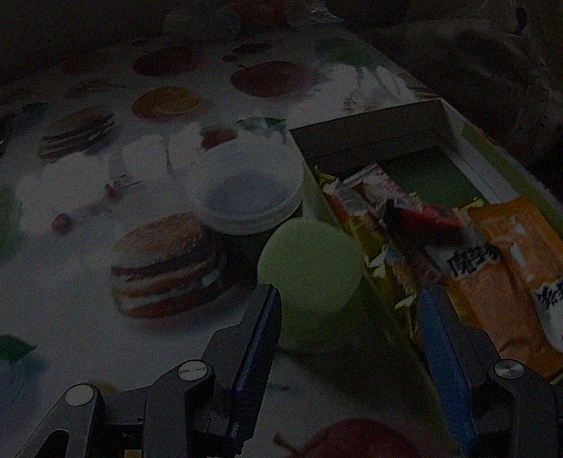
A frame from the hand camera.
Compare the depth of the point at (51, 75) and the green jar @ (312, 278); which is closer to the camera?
green jar @ (312, 278)
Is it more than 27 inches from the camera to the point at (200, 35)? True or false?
false
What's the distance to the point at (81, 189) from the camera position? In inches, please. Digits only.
12.2
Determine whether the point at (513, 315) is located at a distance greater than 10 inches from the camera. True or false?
false
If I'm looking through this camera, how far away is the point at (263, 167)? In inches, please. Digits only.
9.0
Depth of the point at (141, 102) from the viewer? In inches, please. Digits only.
15.5
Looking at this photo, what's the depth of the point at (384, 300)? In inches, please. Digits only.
7.7
